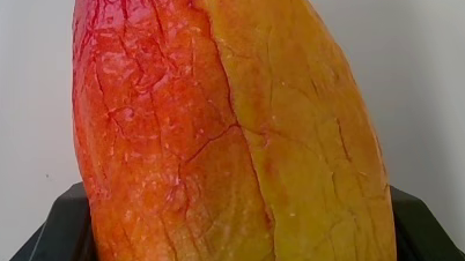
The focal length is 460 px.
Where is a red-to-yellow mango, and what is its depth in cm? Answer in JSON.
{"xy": [233, 166], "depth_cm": 5.9}
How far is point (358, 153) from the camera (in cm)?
6.5
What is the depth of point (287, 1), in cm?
7.1
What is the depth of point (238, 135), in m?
0.06
